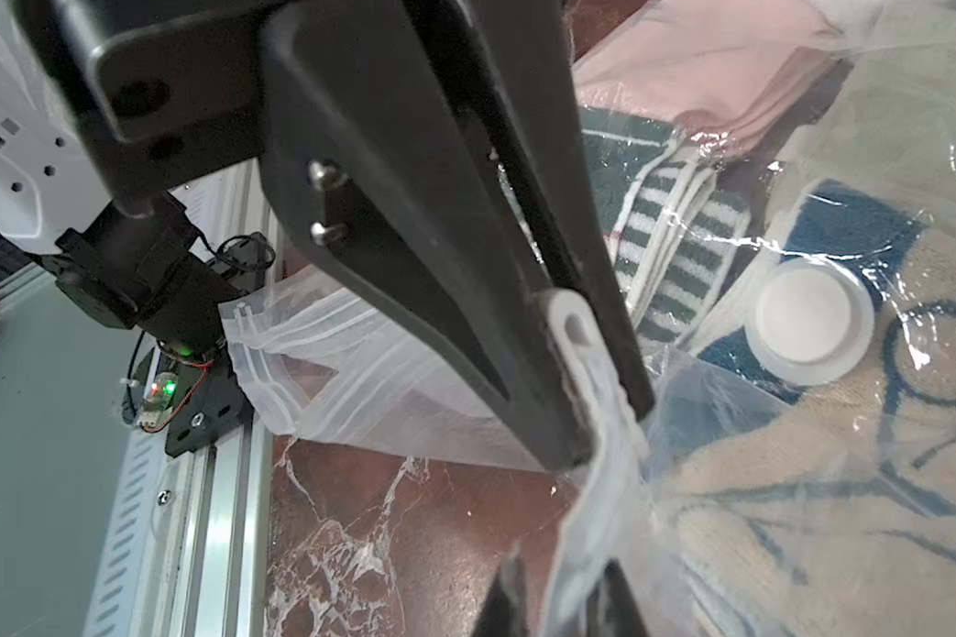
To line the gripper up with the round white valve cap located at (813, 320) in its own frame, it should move 0.11 metres to the right and 0.06 metres down.
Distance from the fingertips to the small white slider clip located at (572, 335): 0.04 metres.
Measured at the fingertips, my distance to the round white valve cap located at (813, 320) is 0.20 metres.
